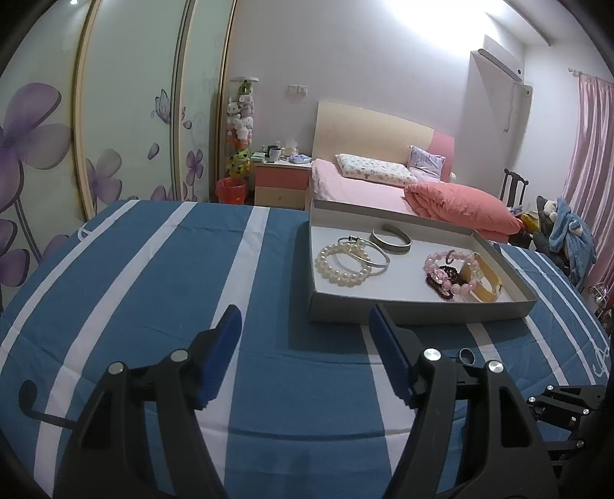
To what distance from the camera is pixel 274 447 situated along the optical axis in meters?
0.106

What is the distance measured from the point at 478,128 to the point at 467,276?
277.8 centimetres

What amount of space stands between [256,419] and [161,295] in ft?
0.482

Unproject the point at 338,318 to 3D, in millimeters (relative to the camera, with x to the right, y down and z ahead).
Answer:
(28, 59, 198)

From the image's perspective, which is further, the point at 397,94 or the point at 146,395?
the point at 397,94

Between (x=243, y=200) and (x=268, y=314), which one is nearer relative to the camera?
(x=268, y=314)

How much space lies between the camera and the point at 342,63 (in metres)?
1.611

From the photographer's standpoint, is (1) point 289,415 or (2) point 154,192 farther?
(2) point 154,192

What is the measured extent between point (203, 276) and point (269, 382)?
13.4 centimetres

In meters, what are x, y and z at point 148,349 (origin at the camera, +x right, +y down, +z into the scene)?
(-0.125, 0.079, 0.145)

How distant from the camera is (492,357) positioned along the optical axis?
17.1 cm

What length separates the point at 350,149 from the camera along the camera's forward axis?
2.002 meters

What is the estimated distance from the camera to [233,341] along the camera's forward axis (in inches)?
4.00

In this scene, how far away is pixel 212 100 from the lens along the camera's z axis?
157.7cm

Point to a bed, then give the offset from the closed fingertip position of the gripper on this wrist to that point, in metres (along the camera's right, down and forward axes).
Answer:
(383, 189), offset (0.567, -0.483, 1.499)

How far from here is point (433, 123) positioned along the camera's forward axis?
6.234ft

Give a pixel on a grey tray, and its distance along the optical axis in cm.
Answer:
(403, 311), 19.3 cm

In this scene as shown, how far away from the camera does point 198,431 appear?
0.044m

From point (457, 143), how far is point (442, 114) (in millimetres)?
379

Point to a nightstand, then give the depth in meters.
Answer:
[282,182], 1.878 meters
